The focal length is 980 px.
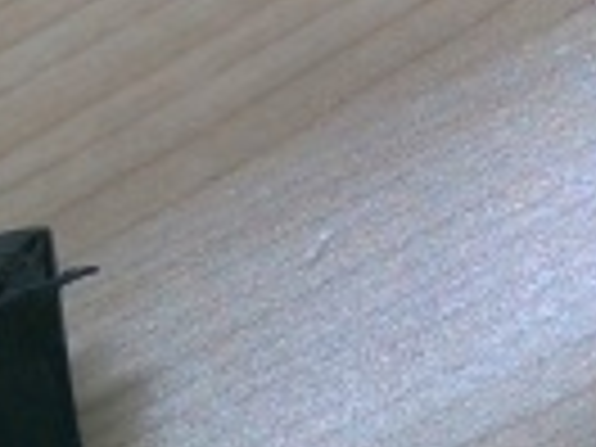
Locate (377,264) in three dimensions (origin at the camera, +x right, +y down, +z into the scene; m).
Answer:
(0.009, 0.005, 0.112)

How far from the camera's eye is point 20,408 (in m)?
0.080

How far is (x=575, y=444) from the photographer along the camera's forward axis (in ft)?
0.326

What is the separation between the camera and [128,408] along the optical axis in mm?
105

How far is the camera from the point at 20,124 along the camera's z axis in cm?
12.5

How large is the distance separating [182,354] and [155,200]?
2.0 centimetres

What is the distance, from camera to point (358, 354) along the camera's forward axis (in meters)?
0.106

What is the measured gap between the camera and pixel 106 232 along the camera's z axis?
0.116 m

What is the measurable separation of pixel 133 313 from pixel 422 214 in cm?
3.5

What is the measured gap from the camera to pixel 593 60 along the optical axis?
124 millimetres

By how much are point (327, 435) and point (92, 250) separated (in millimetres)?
35

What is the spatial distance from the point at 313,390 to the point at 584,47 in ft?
0.188

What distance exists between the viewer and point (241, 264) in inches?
4.45

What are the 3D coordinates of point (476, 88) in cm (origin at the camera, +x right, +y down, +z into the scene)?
(2.3, -1.7, 12.3)

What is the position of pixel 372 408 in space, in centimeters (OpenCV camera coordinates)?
(0.8, 2.0, 10.3)

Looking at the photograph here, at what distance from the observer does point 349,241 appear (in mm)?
113

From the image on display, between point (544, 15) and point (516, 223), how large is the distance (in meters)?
0.031

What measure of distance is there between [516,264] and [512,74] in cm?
2.7
